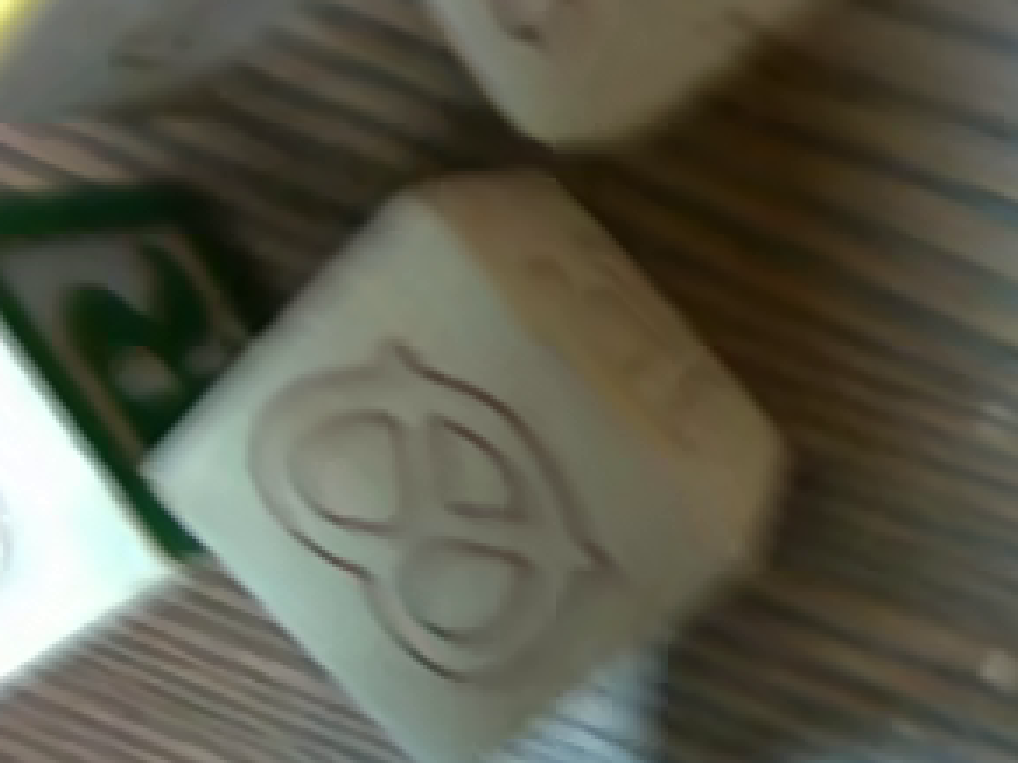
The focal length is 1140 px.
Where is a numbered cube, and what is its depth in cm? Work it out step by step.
Location: (470, 470)
Endpoints: (309, 291), (648, 639)
Apparent size = √((648 − 309)² + (639 − 291)²) = 486 px
Actual size ≈ 3.0 cm
Distance from the camera = focal length × actual size / apparent size = 1140 × 3.0 / 486 = 7.0 cm
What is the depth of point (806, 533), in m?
0.10
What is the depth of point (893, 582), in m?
0.10
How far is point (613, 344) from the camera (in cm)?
7.7
